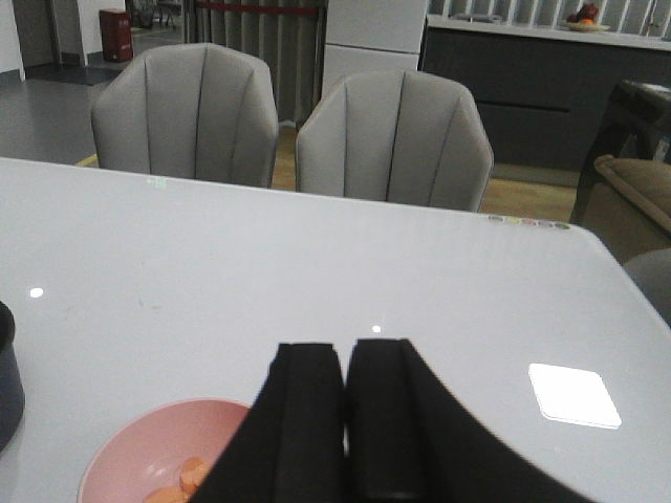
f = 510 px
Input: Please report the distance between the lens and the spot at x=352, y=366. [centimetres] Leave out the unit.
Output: 10.6
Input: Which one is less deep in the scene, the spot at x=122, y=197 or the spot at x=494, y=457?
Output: spot at x=494, y=457
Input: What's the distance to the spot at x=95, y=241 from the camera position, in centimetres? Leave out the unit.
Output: 70.9
